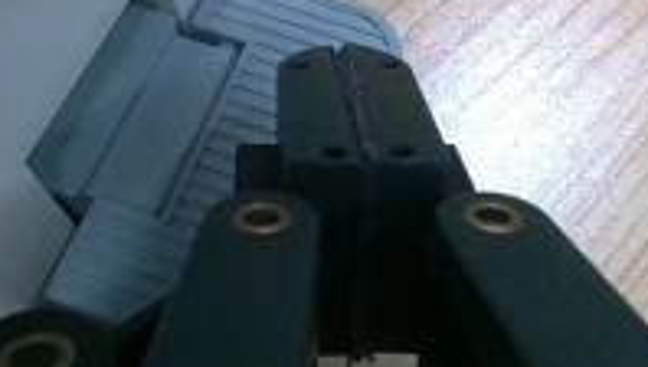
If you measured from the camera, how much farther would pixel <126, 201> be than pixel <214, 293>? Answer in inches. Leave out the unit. 1.8
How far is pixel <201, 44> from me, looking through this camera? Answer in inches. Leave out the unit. 4.9
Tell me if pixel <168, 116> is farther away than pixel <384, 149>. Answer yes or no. yes
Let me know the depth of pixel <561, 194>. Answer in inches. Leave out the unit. 4.8
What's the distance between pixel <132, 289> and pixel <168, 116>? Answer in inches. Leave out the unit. 1.1
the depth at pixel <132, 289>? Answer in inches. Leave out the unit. 4.2
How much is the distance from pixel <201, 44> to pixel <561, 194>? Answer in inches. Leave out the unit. 2.6
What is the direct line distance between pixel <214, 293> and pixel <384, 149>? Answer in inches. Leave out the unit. 1.2
